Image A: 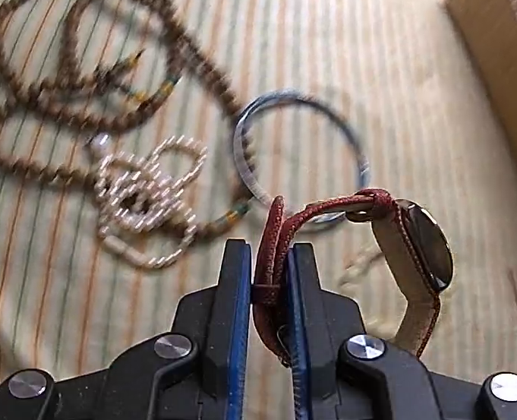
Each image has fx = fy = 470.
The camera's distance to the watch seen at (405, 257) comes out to 5.2 inches.
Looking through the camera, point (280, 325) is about 4.8 inches away.
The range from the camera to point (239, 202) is 8.3 inches.
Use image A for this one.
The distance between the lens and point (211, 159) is 8.5 inches.
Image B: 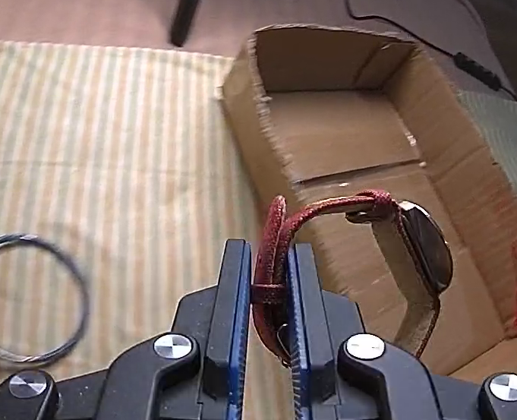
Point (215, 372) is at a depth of 3.2 inches.
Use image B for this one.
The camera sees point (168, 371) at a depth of 3.1 inches.
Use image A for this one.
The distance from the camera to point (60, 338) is 6.7 inches.
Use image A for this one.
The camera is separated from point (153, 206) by 7.8 inches.
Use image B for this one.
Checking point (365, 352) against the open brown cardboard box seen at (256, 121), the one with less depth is point (365, 352).
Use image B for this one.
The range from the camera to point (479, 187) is 13.3 inches.
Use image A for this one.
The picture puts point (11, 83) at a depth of 7.6 inches.
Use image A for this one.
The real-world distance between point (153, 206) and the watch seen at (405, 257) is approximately 4.3 inches.
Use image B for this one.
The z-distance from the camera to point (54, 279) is 9.3 inches.
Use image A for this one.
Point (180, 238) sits 7.9 inches from the camera.
